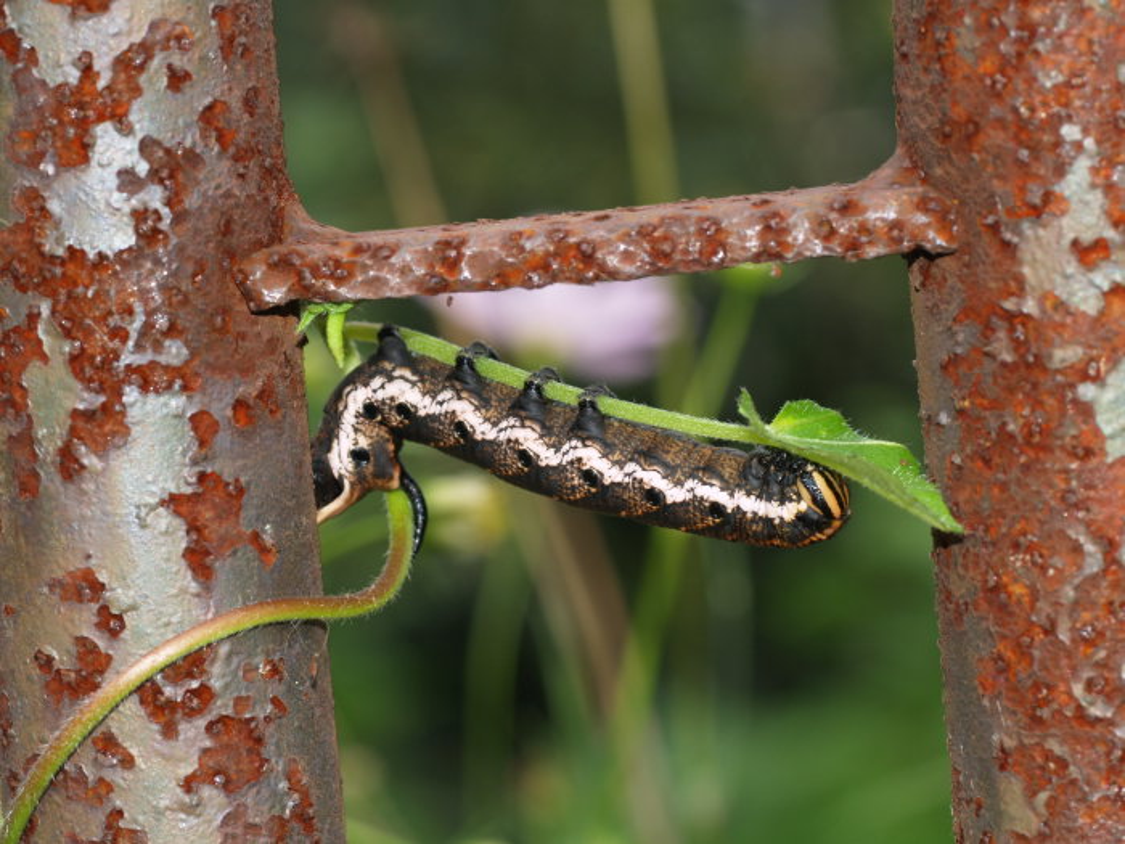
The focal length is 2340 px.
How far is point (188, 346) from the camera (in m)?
0.240
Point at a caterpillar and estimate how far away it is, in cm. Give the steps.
Location: (558, 452)
Opposite edges: (327, 409), (847, 510)
Apparent size = sqrt((847 - 327)^2 + (510 - 409)^2) = 530 px
Real size ≈ 7.0 cm
Depth = focal length * real size / apparent size = 2340 * 7.0 / 530 = 30.9 cm
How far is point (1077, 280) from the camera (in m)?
0.223
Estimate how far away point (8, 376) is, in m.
0.241
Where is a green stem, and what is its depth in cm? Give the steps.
Location: (563, 389)
Opposite edges: (347, 325), (769, 444)
Apparent size = sqrt((769 - 347)^2 + (444 - 325)^2) = 438 px
Real size ≈ 5.0 cm
Depth = focal length * real size / apparent size = 2340 * 5.0 / 438 = 26.7 cm
